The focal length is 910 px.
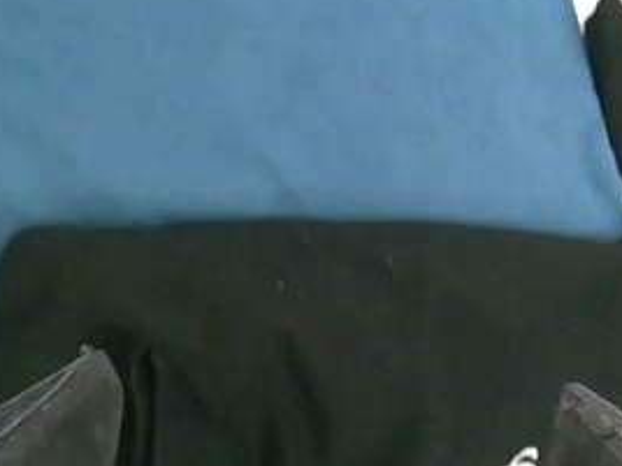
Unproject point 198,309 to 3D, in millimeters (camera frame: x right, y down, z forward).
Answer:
(-33, 23, 273)

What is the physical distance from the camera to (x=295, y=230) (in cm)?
28.5

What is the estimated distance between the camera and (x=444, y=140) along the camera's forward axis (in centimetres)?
32.4

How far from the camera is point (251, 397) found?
29.0 cm

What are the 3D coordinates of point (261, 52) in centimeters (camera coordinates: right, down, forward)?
(-1.6, -5.8, 29.8)

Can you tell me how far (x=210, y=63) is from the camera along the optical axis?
29.2 centimetres

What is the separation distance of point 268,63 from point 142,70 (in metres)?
0.040

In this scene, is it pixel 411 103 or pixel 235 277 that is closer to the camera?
pixel 235 277

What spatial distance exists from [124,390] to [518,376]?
14.9 centimetres

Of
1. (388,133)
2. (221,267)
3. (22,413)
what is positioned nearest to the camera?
(22,413)

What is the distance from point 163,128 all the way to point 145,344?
0.067 m

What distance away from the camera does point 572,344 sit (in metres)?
0.344

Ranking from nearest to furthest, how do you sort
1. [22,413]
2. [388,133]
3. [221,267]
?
[22,413] < [221,267] < [388,133]

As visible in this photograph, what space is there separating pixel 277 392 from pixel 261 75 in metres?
0.103

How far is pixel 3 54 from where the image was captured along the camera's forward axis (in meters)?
0.274

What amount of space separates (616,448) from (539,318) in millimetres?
217

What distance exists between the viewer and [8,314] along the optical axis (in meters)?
0.266

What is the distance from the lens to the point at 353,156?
0.310m

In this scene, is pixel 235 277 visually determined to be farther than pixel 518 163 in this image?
No

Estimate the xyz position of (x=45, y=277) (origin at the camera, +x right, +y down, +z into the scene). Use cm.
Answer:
(-7.7, 1.3, 26.7)

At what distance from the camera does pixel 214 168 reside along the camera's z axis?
0.292 metres

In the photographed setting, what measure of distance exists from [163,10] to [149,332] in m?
0.099
